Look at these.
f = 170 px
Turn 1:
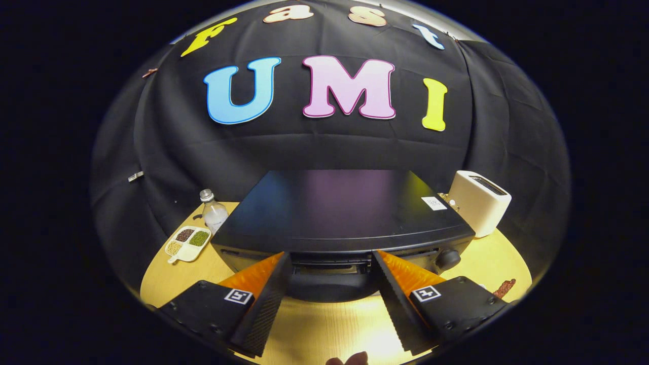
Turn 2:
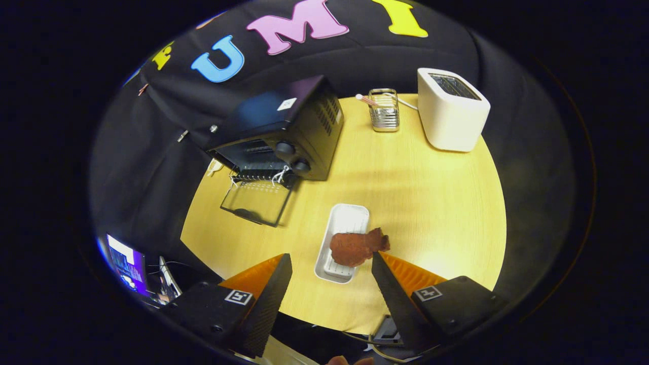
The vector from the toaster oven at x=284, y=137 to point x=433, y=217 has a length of 31.4 cm.
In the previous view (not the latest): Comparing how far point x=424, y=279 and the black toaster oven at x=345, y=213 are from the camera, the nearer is point x=424, y=279.
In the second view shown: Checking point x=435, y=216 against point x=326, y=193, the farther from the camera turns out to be point x=326, y=193.
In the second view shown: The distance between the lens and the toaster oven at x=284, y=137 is 25.6 cm.
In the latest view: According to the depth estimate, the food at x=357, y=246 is 23.9 cm from the camera.
